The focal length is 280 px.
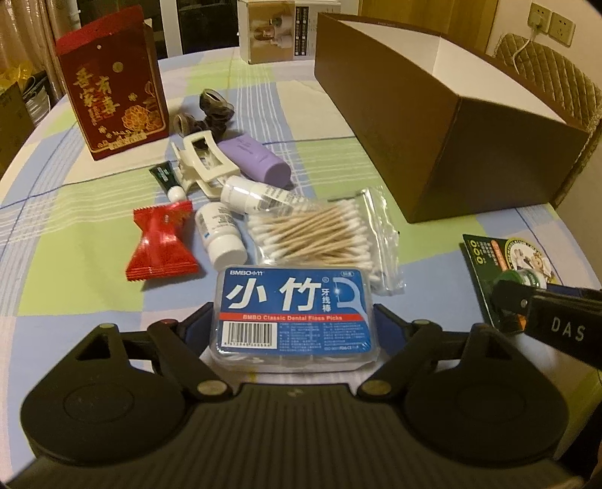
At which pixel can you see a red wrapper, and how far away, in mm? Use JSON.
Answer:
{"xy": [160, 245], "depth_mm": 173}

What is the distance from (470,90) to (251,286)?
0.469 m

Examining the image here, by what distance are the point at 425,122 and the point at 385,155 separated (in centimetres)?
7.4

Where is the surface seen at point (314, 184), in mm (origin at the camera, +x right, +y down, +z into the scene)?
(17, -50, 252)

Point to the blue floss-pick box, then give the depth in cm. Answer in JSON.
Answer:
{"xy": [292, 312], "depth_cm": 13.3}

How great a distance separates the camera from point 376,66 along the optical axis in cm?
21.6

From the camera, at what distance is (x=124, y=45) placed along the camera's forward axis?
194mm

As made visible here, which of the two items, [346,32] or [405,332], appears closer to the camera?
[405,332]

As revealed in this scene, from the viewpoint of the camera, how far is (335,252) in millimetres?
177

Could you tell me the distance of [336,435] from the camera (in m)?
0.046

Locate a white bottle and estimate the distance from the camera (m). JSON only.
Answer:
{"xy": [220, 235], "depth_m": 0.181}

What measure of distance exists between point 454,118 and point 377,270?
11.2 cm

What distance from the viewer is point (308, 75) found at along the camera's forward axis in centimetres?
42.4

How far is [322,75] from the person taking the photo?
1.244 feet

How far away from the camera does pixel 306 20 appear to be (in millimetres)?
412

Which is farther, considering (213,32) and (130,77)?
(213,32)

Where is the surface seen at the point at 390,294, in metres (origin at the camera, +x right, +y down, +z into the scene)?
(0.066, 0.038, 0.184)

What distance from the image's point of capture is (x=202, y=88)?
0.392 meters

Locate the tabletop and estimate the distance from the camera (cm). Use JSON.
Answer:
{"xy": [75, 211], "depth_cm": 22.8}

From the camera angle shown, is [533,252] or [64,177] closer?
[533,252]

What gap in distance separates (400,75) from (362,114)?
3.58 inches
